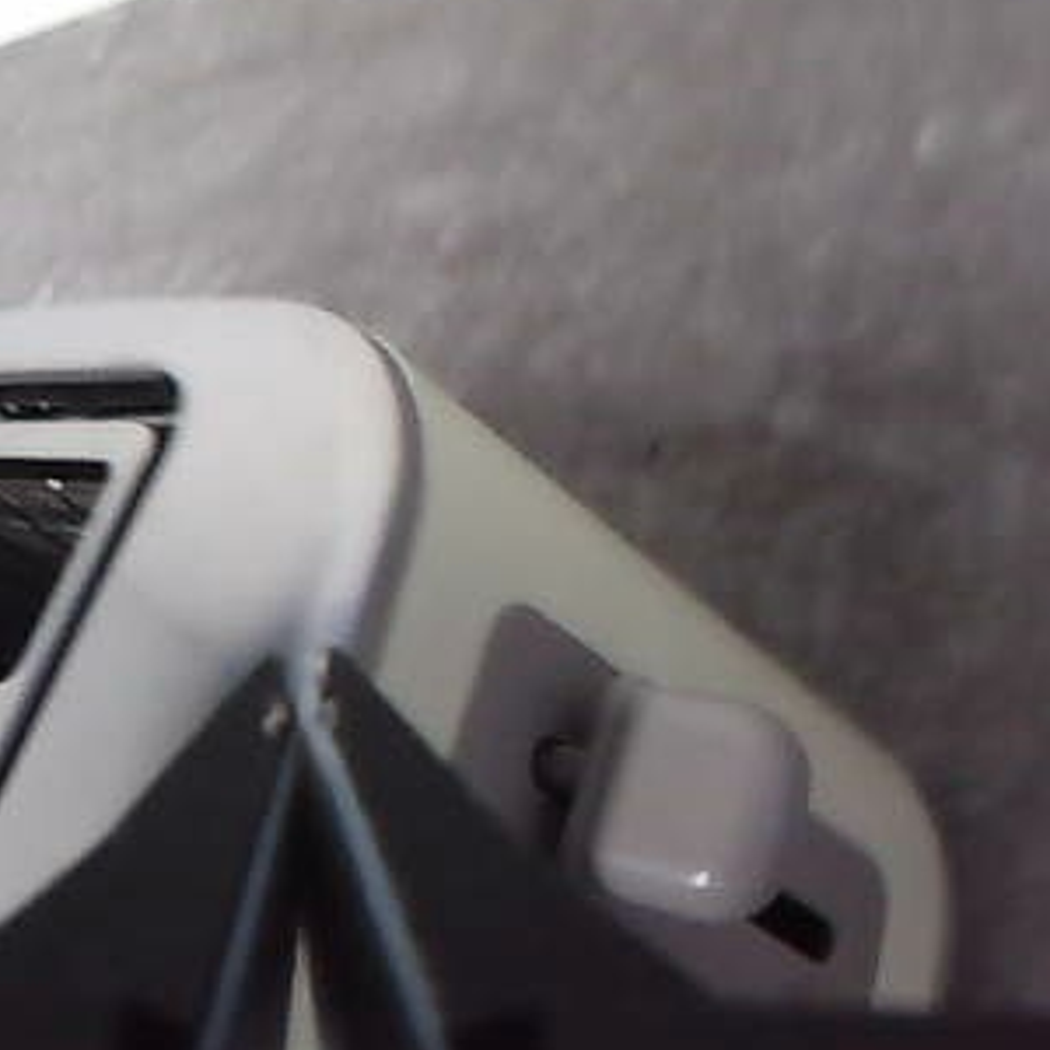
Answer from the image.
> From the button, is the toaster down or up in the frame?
Up
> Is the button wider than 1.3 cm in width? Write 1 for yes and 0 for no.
1
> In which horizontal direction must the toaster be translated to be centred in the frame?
Right
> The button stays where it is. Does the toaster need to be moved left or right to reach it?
Right
